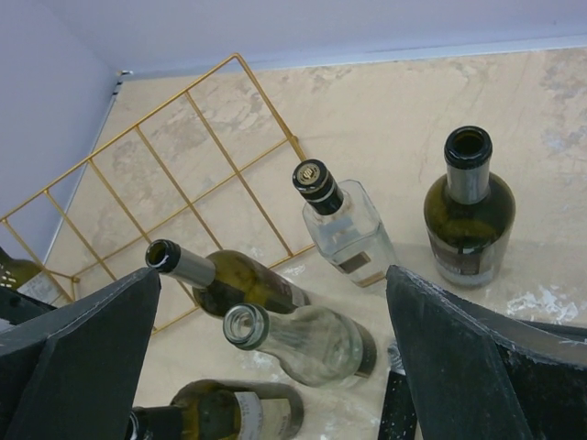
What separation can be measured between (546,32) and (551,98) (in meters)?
0.108

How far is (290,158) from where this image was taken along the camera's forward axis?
2.212ft

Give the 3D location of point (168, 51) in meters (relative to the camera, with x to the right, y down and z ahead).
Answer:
(-0.272, -0.365, 0.852)

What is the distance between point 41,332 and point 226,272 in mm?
312

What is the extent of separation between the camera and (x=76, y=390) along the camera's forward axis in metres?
0.083

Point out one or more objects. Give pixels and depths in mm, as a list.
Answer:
- back bottles [270, 277]: 444 mm

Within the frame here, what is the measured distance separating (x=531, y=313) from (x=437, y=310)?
44.0cm

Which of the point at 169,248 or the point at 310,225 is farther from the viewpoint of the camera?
the point at 310,225

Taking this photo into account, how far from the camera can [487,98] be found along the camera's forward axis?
0.584 metres

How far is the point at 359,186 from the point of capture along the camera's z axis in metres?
0.389

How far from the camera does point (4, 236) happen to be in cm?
78.4

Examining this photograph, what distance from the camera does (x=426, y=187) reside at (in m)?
0.568

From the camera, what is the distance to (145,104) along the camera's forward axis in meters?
0.879

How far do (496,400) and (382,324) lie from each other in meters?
0.462

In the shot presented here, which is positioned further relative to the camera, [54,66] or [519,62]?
[54,66]

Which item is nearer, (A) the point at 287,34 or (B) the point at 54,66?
(A) the point at 287,34

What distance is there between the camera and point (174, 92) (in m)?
0.855

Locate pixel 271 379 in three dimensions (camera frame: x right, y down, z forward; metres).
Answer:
(-0.031, 0.221, 0.549)
